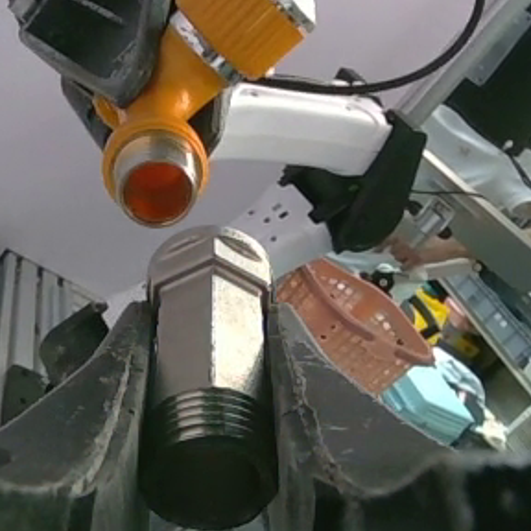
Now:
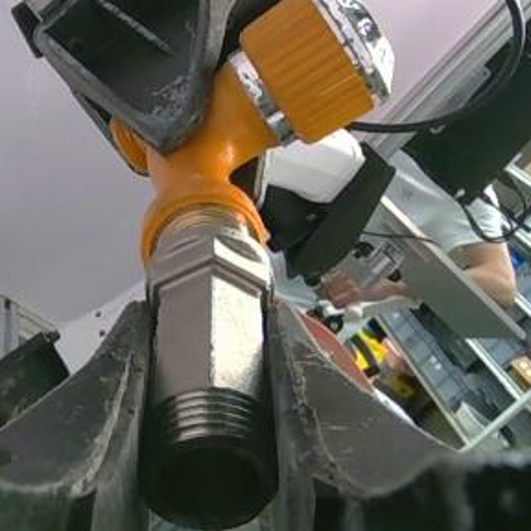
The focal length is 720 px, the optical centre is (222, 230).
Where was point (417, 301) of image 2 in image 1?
[475, 260]
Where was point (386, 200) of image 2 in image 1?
[435, 160]
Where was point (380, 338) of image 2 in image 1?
[442, 297]
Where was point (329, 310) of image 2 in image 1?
[382, 268]
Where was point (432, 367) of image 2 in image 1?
[497, 325]
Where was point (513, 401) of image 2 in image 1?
out of view
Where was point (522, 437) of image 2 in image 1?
out of view
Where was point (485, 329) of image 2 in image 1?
out of view
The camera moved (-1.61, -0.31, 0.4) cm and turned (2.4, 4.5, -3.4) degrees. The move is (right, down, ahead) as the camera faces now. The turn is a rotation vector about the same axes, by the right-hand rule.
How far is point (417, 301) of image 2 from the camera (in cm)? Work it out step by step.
Match in image 1: (475, 260)
Lens distortion: small
With the camera's turn undone = (475, 260) rotated by (-2.4, -4.5, 3.4) degrees = (411, 302)
Shift in x = 411 − 417 = -6 px, too small to triangulate
Depth by eye ≈ 116.7 cm
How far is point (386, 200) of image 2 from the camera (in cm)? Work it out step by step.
Match in image 1: (435, 160)
Lens distortion: small
With the camera's turn undone = (435, 160) rotated by (-2.4, -4.5, 3.4) degrees = (377, 202)
Shift in x = 377 − 386 = -9 px, too small to triangulate
Depth by eye ≈ 104.5 cm
